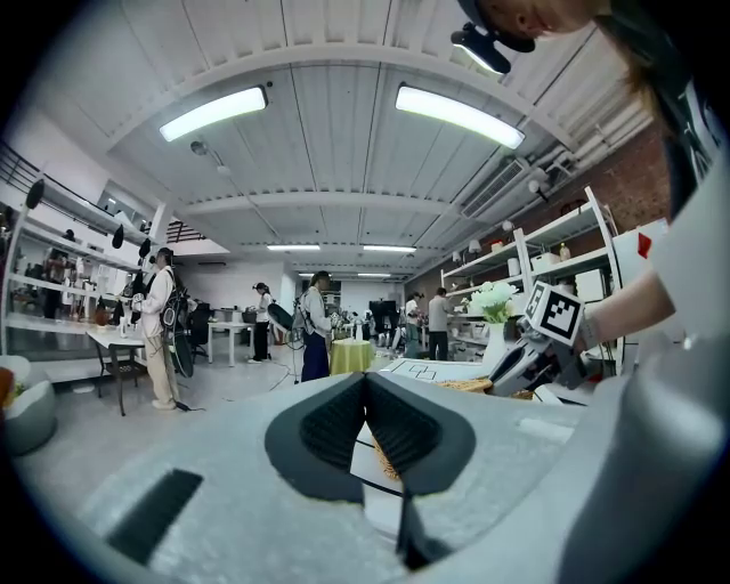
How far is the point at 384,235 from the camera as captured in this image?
13.345 feet

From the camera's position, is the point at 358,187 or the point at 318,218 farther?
the point at 318,218

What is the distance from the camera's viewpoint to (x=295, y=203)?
252.3 cm

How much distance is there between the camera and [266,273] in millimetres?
4826

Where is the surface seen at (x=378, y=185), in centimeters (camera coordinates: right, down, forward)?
(19.8, -157.7, 241.1)

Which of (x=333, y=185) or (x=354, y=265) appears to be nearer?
(x=333, y=185)

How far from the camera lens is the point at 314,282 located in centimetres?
203.7

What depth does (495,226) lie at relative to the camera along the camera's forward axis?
2.845 metres

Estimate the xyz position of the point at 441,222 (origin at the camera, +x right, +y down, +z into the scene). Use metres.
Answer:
(1.624, -1.382, 3.351)

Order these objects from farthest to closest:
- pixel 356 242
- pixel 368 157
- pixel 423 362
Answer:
pixel 356 242 → pixel 368 157 → pixel 423 362

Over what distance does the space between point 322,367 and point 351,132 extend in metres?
2.705

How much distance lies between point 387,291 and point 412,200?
310.7 cm

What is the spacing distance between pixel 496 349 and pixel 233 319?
6.094 meters

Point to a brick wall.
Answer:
(640, 161)

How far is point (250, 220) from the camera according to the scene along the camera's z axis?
3166 millimetres

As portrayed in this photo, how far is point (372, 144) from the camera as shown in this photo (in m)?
1.681

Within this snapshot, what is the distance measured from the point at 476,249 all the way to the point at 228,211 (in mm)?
4669

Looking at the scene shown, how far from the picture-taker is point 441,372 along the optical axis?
0.640m
